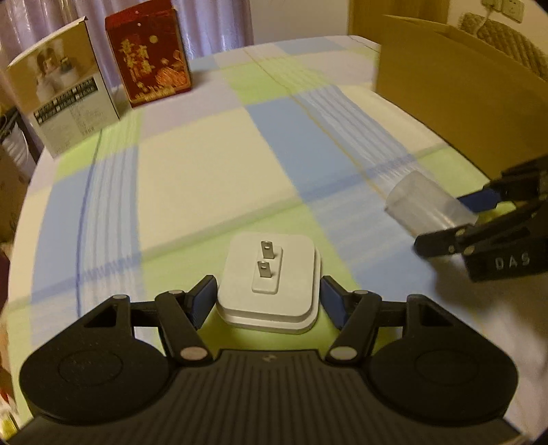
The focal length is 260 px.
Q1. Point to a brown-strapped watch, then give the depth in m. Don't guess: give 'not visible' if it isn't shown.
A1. not visible

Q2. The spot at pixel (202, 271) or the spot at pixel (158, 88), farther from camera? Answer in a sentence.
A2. Of the two, the spot at pixel (202, 271) and the spot at pixel (158, 88), the farther is the spot at pixel (158, 88).

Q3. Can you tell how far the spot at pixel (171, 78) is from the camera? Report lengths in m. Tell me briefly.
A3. The depth of the spot at pixel (171, 78) is 0.329 metres.

